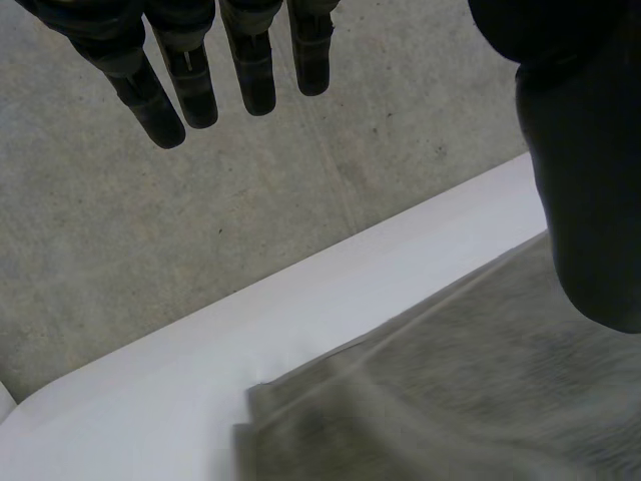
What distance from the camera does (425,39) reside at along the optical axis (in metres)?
0.691

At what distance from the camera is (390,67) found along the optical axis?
26.64 inches

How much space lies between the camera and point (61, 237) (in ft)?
1.821

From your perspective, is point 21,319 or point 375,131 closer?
point 21,319

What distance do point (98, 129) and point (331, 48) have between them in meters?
0.377

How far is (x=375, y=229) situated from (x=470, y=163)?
0.812 feet

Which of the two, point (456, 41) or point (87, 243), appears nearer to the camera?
point (87, 243)

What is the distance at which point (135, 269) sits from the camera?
590mm

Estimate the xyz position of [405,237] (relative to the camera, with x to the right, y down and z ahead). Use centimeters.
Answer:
(12.3, -0.9, 58.0)

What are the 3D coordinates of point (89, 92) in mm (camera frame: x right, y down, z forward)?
(-324, -211, 544)

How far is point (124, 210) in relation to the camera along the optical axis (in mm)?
577

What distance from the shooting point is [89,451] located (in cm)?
33.2

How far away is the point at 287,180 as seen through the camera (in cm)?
64.7

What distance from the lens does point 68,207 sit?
1.815 ft

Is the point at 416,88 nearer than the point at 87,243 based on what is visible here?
No

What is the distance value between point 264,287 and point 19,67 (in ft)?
1.451

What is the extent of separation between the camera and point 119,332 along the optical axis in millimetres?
593

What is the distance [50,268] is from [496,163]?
783mm

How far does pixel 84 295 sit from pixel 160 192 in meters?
0.186

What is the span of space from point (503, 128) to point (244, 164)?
0.509 metres

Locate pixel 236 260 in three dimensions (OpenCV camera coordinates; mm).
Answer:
(-137, 26, 636)
